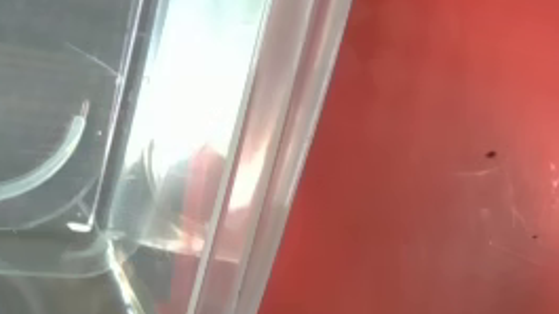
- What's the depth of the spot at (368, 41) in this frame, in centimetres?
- 22.3 centimetres
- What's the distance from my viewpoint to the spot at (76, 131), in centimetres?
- 19.8 centimetres
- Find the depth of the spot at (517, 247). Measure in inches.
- 10.2 inches
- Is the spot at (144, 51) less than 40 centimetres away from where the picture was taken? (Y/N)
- Y
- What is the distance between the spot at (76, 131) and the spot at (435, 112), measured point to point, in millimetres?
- 117 millimetres
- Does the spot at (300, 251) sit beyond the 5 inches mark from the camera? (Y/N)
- Y
